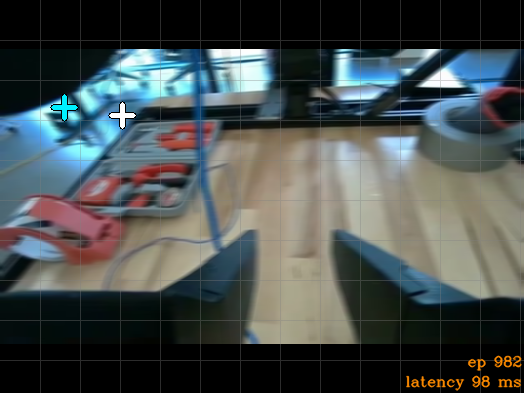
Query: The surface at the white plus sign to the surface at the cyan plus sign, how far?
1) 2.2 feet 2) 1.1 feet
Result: 1
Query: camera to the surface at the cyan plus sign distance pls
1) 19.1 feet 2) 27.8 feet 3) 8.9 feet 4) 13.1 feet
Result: 3
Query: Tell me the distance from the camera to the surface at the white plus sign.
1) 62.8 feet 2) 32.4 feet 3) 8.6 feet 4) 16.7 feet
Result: 3
